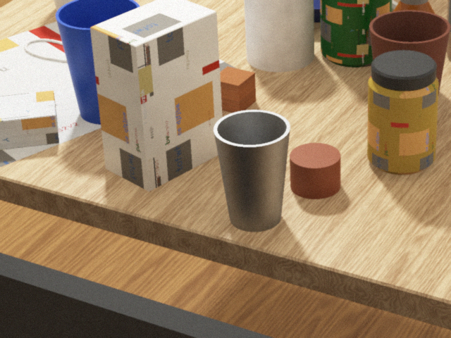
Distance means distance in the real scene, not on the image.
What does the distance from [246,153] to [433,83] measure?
209 millimetres

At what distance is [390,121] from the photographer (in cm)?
117.2

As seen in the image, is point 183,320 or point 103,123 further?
point 103,123

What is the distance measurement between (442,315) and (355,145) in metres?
0.266

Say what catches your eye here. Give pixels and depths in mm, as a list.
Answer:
- box (158, 90): 1160 mm
- cup (253, 167): 1088 mm

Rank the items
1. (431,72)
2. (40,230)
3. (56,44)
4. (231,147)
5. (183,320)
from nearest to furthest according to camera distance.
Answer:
(183,320) < (231,147) < (431,72) < (56,44) < (40,230)

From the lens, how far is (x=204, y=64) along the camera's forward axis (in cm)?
119.2

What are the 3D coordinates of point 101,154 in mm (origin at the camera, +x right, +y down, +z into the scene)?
(-125, -15, 1265)

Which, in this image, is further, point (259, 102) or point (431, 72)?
point (259, 102)

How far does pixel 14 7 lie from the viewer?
1.602 metres

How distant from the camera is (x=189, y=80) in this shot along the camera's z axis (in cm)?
118.5

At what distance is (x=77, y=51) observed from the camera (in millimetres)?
1271

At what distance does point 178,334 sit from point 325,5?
2.346 feet

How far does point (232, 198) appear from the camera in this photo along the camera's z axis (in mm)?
1119

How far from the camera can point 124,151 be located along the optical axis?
1.201 m

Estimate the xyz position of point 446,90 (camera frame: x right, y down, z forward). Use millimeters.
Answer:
(237, -84, 1351)

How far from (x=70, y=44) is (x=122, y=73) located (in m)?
0.141

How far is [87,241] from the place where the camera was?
7.374 feet
